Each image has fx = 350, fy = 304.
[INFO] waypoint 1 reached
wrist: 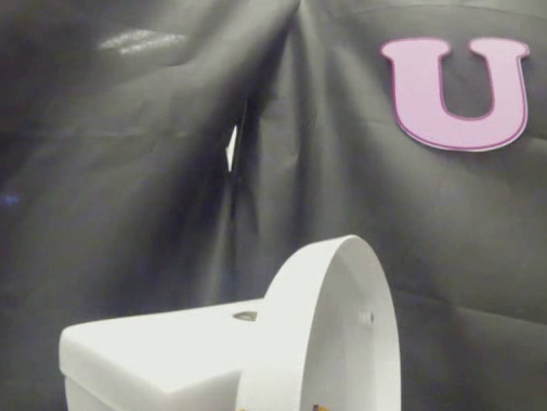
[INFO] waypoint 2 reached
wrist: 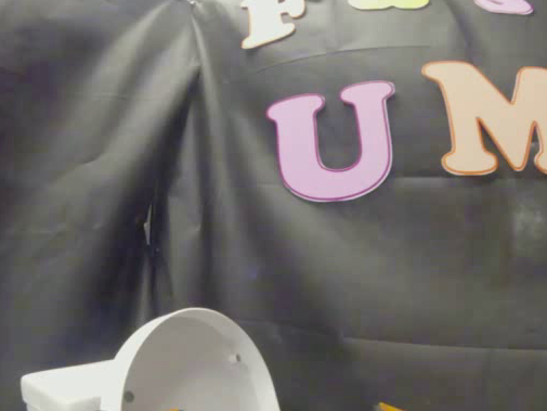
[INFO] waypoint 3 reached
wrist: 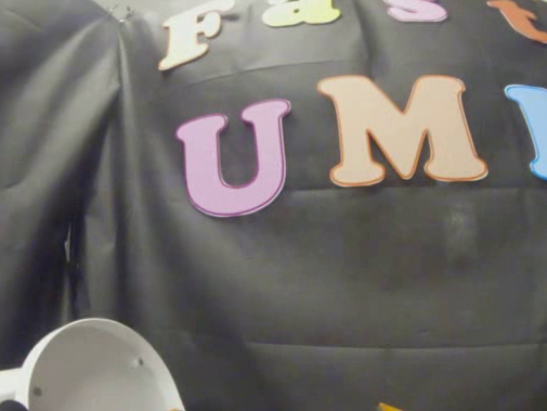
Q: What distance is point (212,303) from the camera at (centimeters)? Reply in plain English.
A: By my estimate, point (212,303) is 72.9 centimetres from the camera.
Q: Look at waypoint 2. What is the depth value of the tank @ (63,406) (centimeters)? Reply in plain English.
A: Measured from the camera, the tank @ (63,406) is 22.2 centimetres away.
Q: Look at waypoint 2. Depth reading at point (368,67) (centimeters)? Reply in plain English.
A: The scene depth at point (368,67) is 78.9 centimetres.
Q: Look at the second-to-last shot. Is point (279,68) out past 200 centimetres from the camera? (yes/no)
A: No.
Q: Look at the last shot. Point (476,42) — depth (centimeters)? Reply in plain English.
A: Point (476,42) appears at a camera distance of 74.8 centimetres.
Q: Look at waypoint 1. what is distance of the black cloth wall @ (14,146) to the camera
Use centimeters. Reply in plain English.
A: The black cloth wall @ (14,146) appears at a camera distance of 38.7 centimetres.
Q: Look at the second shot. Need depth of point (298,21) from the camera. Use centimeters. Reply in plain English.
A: Point (298,21) is at a depth of 96.7 centimetres.
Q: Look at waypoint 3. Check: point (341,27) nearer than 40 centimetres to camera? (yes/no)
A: No.
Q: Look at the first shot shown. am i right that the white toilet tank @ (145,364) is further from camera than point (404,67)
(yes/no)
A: No.
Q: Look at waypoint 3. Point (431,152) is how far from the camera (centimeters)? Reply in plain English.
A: The image puts point (431,152) at a depth of 69.1 centimetres.
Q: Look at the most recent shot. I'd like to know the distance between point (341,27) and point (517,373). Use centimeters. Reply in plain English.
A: The segment joining point (341,27) and point (517,373) has a length of 105.3 centimetres.
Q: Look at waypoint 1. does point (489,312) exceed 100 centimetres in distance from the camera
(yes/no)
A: No.
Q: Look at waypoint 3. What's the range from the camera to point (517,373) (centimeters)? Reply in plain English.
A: Point (517,373) has a depth from the camera of 49.0 centimetres.
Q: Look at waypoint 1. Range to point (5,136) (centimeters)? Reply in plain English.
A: The range from the camera to point (5,136) is 37.9 centimetres.
